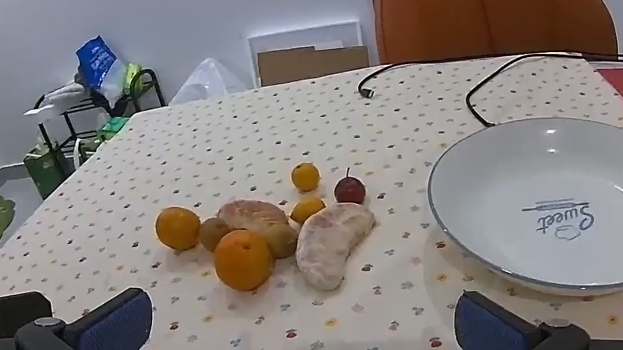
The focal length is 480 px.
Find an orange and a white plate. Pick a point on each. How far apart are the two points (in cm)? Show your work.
Orange: pixel (243, 260), depth ~ 32.5 cm
White plate: pixel (564, 206), depth ~ 32.9 cm
Difference across the image ~ 24.8 cm
Depth difference = 32.9 - 32.5 = 0.4 cm
Total distance = sqrt(difference across the image**2 + depth difference**2) = sqrt(24.8**2 + 0.4**2) = 24.8 cm
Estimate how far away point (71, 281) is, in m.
0.390
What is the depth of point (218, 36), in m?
1.918
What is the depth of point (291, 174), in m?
0.470
